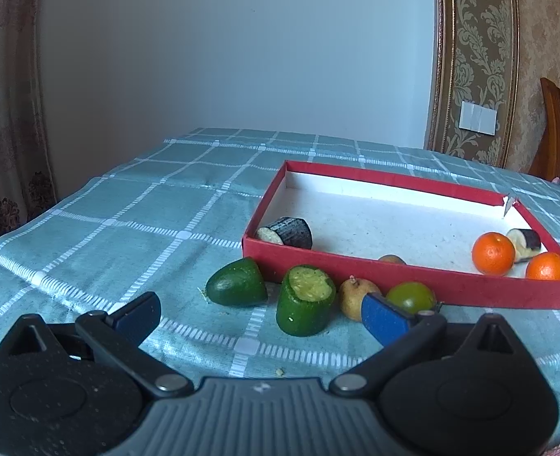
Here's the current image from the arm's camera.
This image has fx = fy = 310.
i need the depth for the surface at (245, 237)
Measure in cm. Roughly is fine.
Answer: About 21 cm.
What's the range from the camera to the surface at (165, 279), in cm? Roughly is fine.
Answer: About 21 cm.
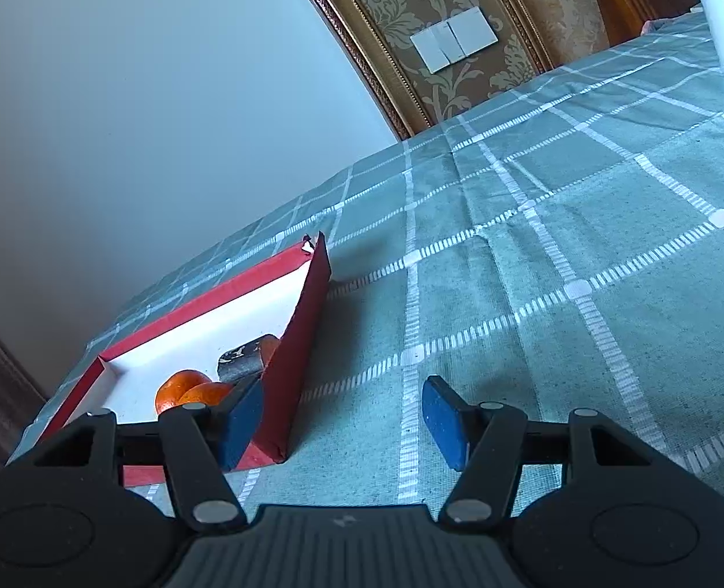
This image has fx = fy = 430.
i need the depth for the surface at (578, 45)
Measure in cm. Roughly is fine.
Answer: About 84 cm.
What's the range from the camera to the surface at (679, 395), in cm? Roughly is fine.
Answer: About 12 cm.
